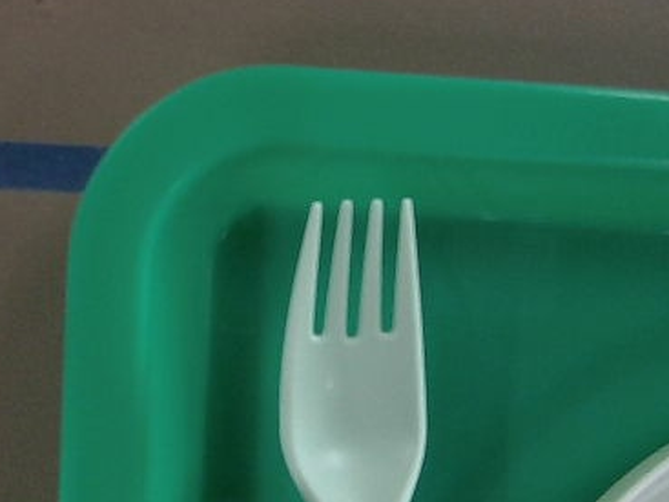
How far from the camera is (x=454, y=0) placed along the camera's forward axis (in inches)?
7.17

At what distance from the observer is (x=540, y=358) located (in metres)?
0.18

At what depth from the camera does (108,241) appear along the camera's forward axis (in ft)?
0.47

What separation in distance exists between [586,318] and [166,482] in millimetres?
95

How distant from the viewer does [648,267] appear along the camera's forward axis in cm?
18.6

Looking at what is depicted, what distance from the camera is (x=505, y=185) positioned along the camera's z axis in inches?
6.37

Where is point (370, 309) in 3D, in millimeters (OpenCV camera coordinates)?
(7, 11, 156)

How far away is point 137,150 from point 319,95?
0.106 feet

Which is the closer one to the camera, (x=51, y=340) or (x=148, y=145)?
(x=148, y=145)

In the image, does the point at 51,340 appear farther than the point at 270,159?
Yes

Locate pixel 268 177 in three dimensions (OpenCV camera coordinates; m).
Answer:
(-0.012, -0.014, 0.159)

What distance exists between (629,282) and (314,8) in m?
0.09

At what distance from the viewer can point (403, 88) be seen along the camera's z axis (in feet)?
0.48

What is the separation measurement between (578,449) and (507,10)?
9.6cm

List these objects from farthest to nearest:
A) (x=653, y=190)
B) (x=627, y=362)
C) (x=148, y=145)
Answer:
1. (x=627, y=362)
2. (x=653, y=190)
3. (x=148, y=145)

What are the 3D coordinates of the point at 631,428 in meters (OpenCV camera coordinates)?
(0.065, 0.039, 0.187)

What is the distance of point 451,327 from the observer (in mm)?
182

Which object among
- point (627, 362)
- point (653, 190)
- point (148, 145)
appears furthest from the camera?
point (627, 362)

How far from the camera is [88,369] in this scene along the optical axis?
0.14 metres

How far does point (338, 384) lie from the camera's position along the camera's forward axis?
0.15 meters

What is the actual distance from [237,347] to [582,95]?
0.08 m

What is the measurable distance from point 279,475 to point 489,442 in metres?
0.05

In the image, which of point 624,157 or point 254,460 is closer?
point 624,157
